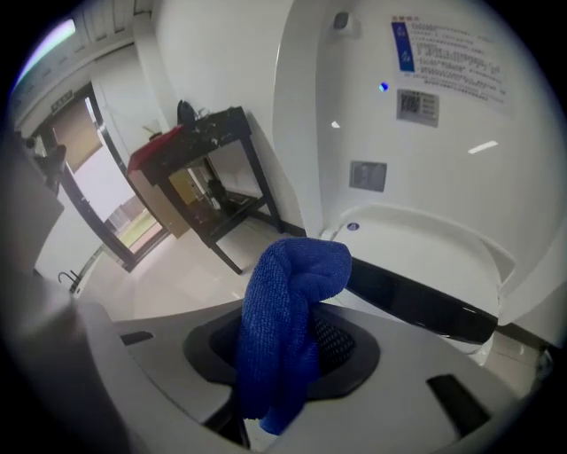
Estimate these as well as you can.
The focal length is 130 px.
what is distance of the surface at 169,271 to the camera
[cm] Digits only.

118.9

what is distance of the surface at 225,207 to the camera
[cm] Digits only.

84.6

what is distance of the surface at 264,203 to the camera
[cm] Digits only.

86.7

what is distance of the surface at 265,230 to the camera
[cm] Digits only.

114.1

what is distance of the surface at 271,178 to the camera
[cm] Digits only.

76.2

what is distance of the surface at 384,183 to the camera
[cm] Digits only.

15.9

